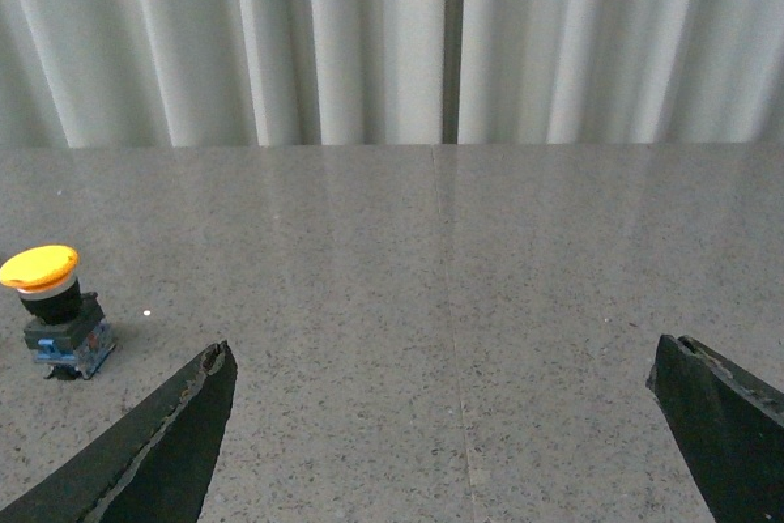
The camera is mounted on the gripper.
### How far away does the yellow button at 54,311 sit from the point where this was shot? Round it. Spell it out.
Twenty-nine centimetres.

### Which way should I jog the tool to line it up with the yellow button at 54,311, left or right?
Left.

